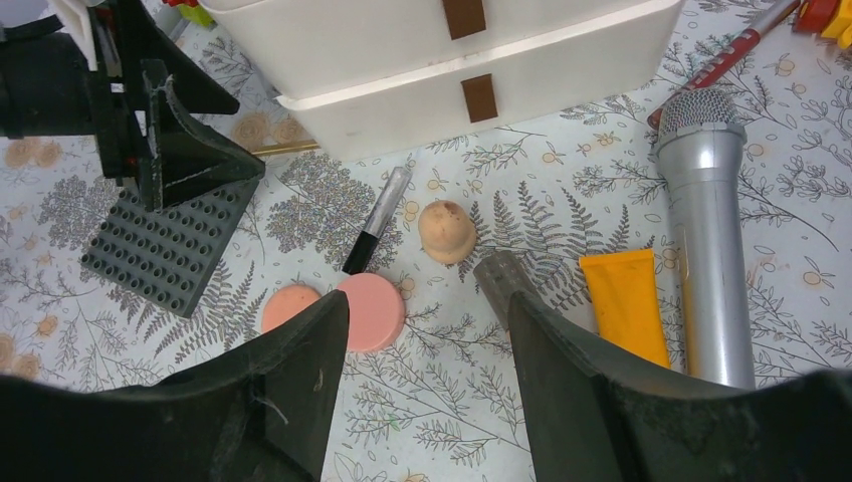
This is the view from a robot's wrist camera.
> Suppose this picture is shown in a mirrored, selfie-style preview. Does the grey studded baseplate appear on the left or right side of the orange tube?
right
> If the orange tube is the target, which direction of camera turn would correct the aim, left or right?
right
